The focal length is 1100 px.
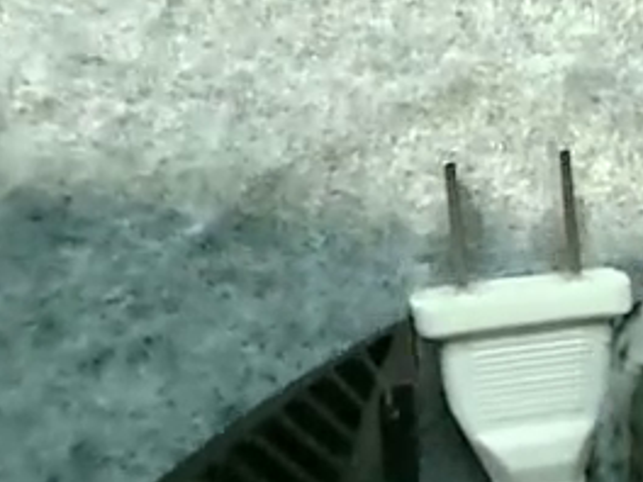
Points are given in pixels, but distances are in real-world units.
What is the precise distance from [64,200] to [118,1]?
0.077ft

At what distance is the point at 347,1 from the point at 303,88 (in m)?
0.011

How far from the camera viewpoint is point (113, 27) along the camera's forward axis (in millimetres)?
129

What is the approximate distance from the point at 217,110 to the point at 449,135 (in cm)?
2.7

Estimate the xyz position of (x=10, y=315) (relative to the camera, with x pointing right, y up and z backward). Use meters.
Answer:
(-0.034, -0.008, -0.130)

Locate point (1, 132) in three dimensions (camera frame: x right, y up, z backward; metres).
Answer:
(-0.036, 0.012, -0.130)

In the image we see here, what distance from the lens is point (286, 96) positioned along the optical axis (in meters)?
0.128

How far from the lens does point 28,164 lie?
0.130 meters

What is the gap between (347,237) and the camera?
0.128m

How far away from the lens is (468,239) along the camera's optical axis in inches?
5.01

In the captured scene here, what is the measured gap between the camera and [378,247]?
0.128m

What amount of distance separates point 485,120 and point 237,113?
2.9 cm

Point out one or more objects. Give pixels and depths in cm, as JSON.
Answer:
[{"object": "two-prong plug", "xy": [527, 405], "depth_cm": 11.6}]

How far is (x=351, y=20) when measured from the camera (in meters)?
0.128

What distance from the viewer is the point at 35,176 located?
130 mm
